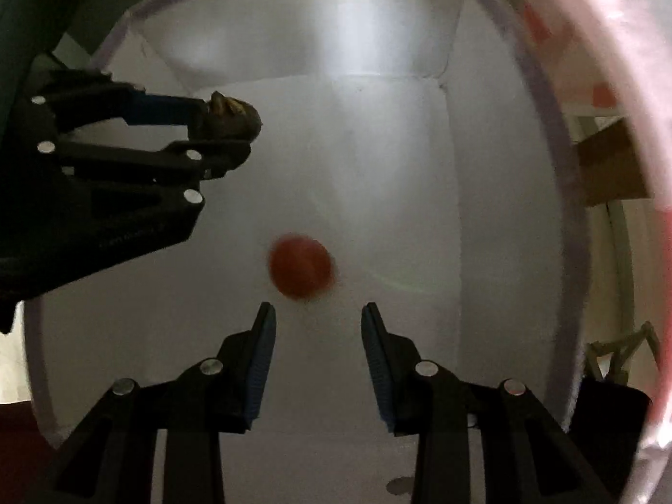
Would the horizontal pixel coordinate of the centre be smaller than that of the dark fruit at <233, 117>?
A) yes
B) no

B

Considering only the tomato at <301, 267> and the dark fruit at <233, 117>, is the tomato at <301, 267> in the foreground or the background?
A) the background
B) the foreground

A

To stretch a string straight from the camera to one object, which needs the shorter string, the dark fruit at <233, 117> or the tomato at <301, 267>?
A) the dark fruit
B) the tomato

A

